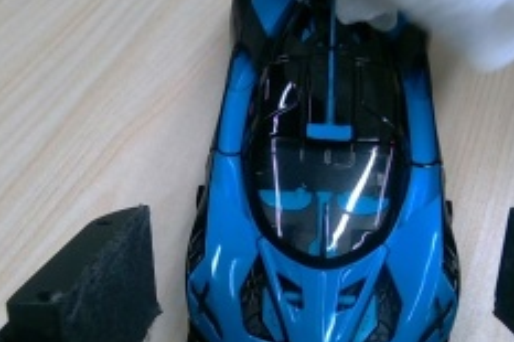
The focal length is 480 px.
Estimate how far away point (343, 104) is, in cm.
13.2
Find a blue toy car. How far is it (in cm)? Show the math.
Pixel: (325, 272)
Edges: (207, 170), (449, 207)
Size in pixels = √((449 − 207)² + (207 − 170)²) = 245 px
True size ≈ 6.4 cm
Distance = focal length × true size ÷ size in pixels = 480 × 6.4 ÷ 245 = 12.5 cm
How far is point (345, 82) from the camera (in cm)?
13.4
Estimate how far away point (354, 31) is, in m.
0.14
